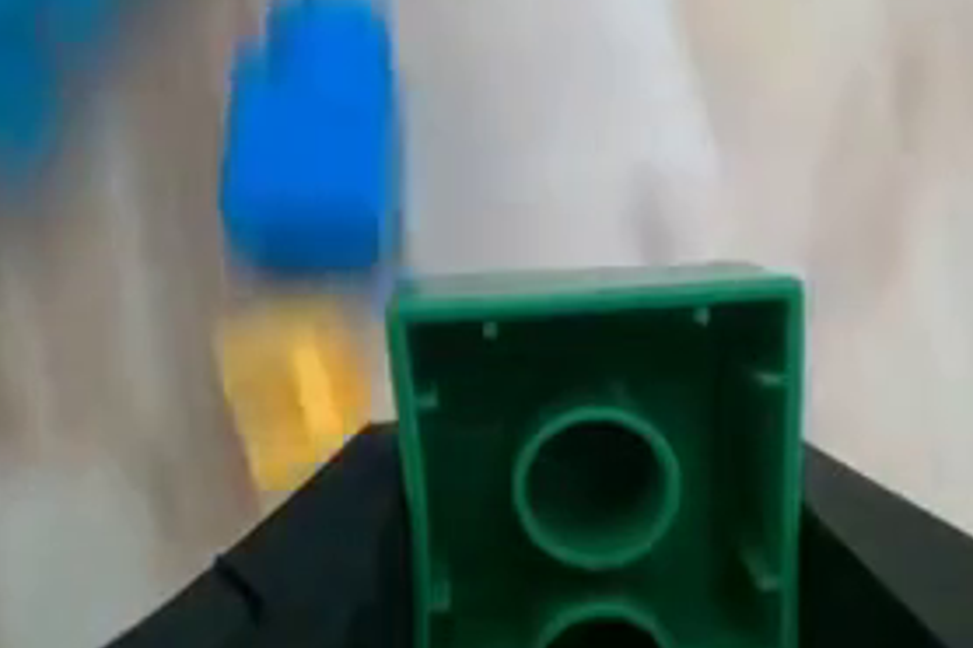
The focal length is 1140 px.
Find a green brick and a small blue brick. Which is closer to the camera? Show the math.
Green brick: pixel (596, 383), depth ≈ 9.0 cm
Small blue brick: pixel (309, 180), depth ≈ 22.7 cm
Depths: 9.0 < 22.7
Closer to the camera: green brick
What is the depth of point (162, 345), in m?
0.26
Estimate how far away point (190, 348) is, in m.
0.26
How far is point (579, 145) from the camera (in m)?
0.26
